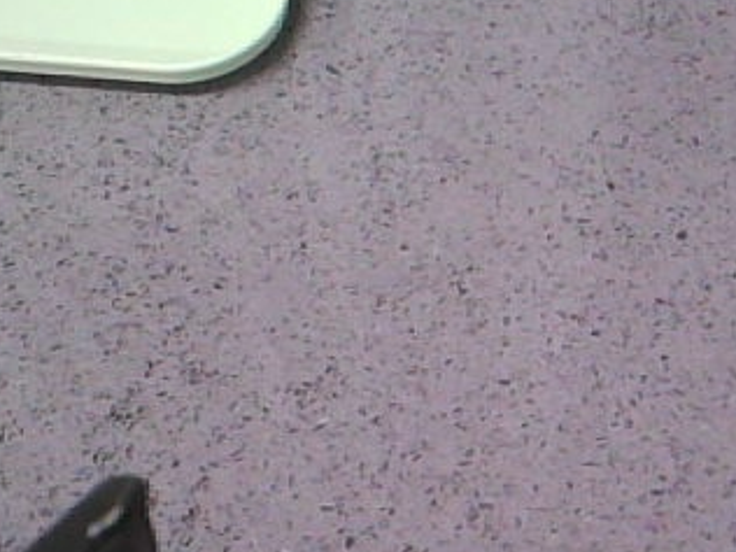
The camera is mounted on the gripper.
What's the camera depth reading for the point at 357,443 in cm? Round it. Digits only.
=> 31
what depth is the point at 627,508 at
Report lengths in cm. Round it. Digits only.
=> 29
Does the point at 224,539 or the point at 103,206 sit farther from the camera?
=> point at 103,206
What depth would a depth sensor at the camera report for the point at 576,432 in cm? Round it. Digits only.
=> 30
